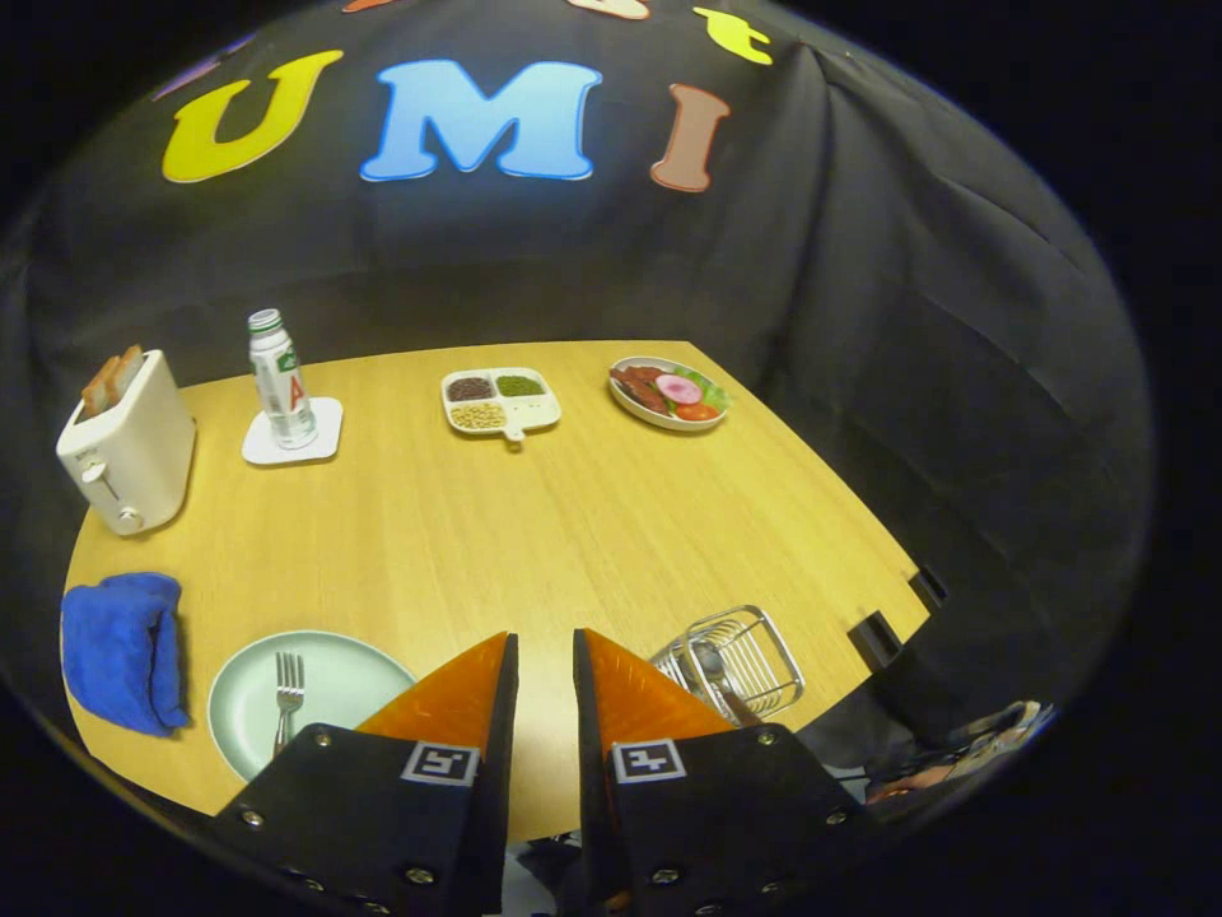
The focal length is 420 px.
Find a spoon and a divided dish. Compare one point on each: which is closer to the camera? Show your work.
Spoon: pixel (717, 673), depth ≈ 28.5 cm
Divided dish: pixel (500, 401), depth ≈ 57.1 cm
Comparison: 28.5 < 57.1
Answer: spoon
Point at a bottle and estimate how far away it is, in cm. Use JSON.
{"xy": [281, 380], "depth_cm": 37.9}
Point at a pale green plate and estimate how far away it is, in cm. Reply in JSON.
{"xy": [353, 665], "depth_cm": 26.5}
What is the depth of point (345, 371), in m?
0.61
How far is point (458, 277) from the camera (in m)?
0.59
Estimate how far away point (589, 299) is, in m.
0.70
